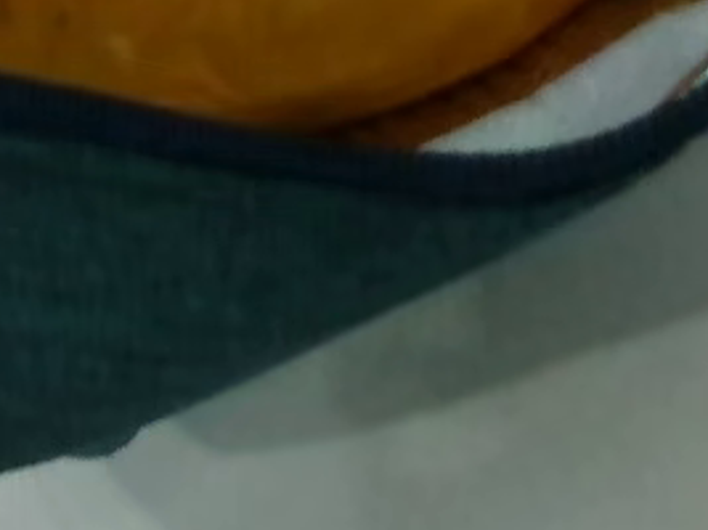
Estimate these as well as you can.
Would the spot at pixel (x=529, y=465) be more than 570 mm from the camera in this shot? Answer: No
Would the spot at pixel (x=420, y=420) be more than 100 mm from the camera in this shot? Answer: Yes
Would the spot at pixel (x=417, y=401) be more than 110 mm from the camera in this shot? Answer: Yes
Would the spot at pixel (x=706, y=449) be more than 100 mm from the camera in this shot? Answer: Yes
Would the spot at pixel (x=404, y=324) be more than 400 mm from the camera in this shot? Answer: No
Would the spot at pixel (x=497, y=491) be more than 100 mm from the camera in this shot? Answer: Yes
